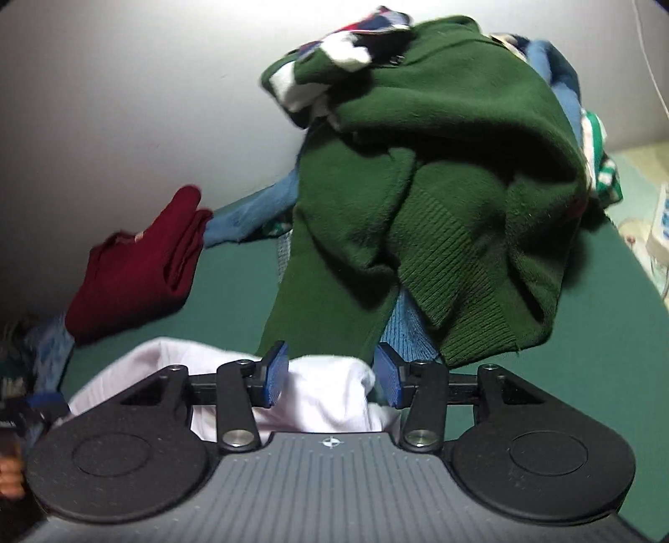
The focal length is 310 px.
Which is nearer to us in this shot, the point at (248, 24) or the point at (548, 305)? Answer: Looks like the point at (548, 305).
Which is nearer to us in this shot, the point at (105, 74) or the point at (92, 229)? Answer: Looks like the point at (105, 74).
Which is nearer to us in this shot, the point at (92, 312) or the point at (402, 203)? Answer: Looks like the point at (402, 203).
Along the viewing direction, how far away is the point at (242, 282)? A rough figure will do. Answer: About 33 cm from the camera.
